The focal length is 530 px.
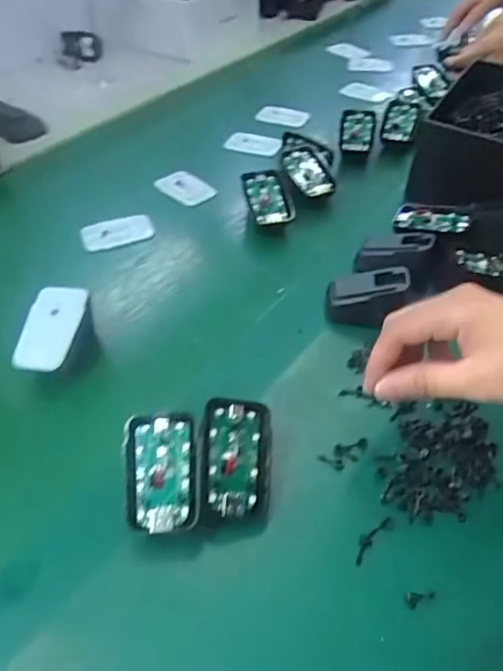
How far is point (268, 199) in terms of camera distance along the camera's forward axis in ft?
1.766

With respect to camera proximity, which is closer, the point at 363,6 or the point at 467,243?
the point at 467,243

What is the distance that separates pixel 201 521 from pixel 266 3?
98.1cm

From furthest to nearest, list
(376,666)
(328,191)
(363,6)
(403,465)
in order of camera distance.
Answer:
(363,6), (328,191), (403,465), (376,666)

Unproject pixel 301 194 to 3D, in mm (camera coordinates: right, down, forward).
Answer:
(53, -149, 562)

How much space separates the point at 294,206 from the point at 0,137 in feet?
1.342

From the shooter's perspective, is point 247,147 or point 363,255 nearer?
point 363,255

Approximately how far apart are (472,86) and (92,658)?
61.6cm

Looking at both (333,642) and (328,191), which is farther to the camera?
(328,191)

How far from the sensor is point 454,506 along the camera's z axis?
12.98 inches

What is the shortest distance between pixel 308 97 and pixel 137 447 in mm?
676

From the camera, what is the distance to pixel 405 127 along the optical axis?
0.652 m

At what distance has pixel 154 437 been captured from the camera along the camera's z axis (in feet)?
1.070

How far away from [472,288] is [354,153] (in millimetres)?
376

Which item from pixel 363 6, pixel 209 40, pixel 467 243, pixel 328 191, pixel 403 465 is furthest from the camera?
pixel 363 6

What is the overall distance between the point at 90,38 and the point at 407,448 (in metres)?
0.832

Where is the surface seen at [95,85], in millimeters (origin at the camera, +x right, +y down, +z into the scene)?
(-234, -375, 796)

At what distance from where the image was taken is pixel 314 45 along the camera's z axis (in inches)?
36.06

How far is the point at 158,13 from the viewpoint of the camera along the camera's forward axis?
2.785 ft

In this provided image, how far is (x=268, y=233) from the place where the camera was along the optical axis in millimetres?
512

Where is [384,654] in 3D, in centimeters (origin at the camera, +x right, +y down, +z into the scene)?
(7.3, 17.6, 29.3)

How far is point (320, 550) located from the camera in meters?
0.325

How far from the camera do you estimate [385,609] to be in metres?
0.306
